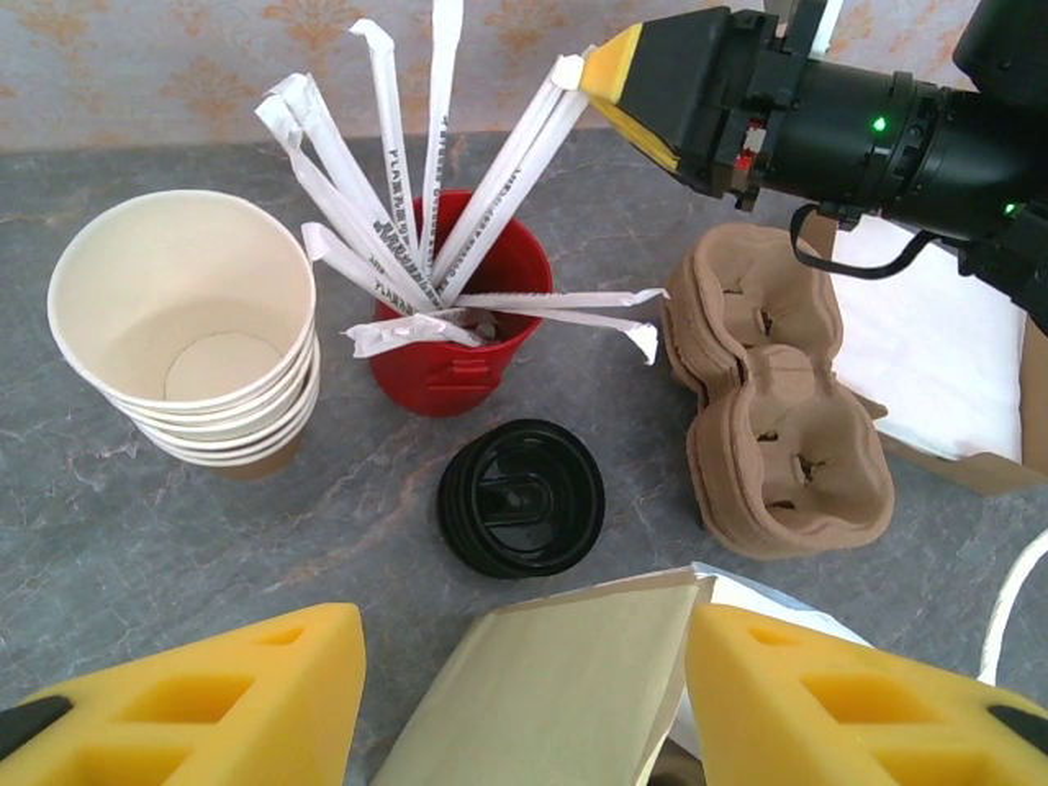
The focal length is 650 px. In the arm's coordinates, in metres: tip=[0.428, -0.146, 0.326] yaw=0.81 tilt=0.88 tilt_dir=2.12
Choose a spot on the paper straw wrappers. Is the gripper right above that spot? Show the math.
Paper straw wrappers: pixel (392, 156)
Where the gripper would land: (368, 652)
Offset right in the image ≈ -0.019 m, after correcting for the viewing angle (in raw pixels, the point is right of the landing spot)
Offset up in the image ≈ 0.224 m
Image right, in the arm's axes = (cos(yaw), sin(yaw)) = (cos(0.81), sin(0.81)) = (0.689, 0.724)
Image up, in the arm's axes = (-sin(yaw), cos(yaw)) = (-0.724, 0.689)
Move = offset right · image right + offset up · image up = -0.019 · (0.689, 0.724) + 0.224 · (-0.724, 0.689) = (-0.175, 0.141) m
Goal = tip + move = (0.428, -0.146) + (-0.175, 0.141) = (0.253, -0.005) m
Distance to move = √((-0.175)² + 0.141²) = 0.225 m
Lined up (within 0.02 m)? 0.225 ≥ 0.02, so no
